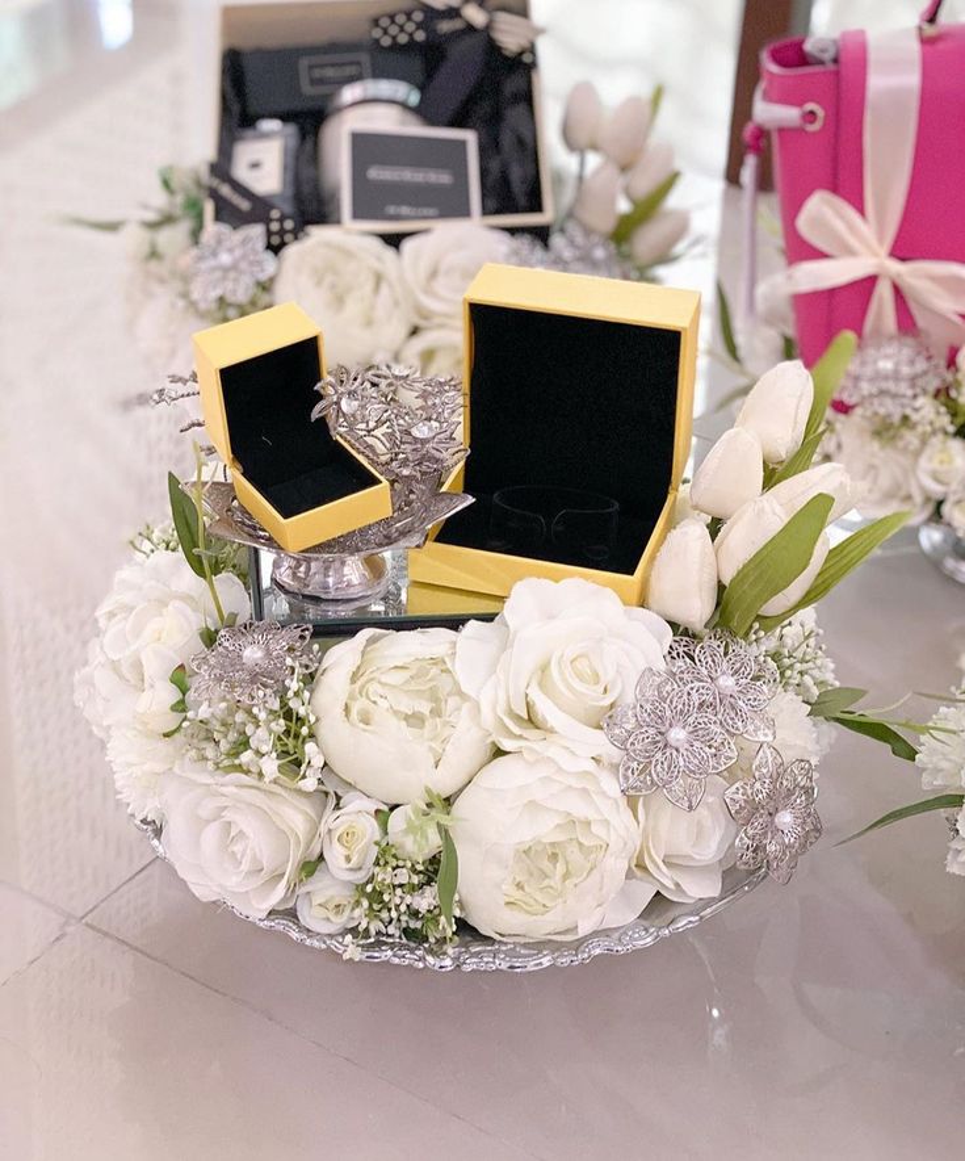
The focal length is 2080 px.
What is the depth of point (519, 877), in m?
0.85
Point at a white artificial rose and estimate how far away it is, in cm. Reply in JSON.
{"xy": [558, 666], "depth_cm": 85.7}
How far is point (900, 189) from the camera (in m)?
1.21
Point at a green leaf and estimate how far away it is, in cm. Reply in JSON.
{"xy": [843, 562], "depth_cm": 90.8}
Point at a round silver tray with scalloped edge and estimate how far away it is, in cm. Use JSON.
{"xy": [514, 954], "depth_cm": 87.8}
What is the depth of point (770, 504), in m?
0.88
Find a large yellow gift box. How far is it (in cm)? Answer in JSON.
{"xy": [567, 431], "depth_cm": 98.9}
